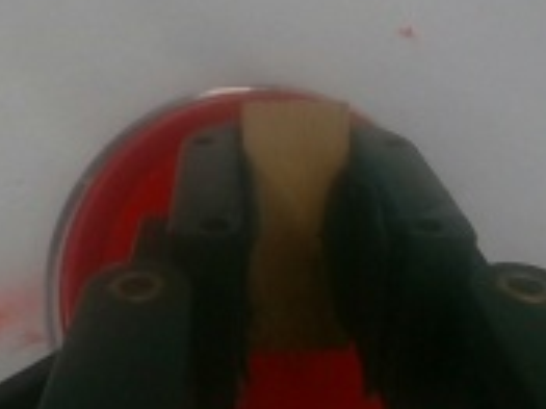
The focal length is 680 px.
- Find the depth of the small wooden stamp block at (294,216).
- 0.095 metres
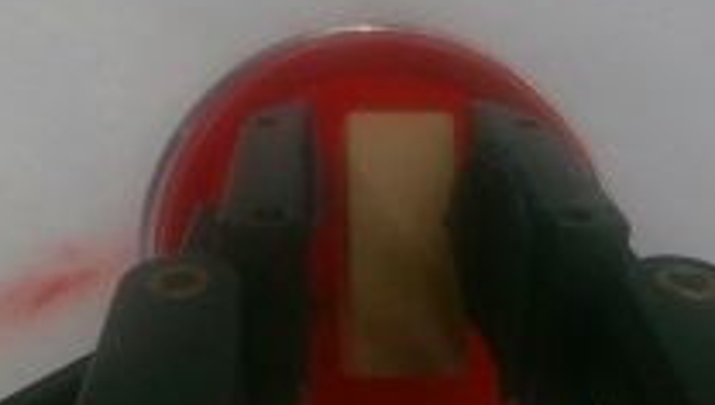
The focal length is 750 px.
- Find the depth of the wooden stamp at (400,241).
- 0.094 metres
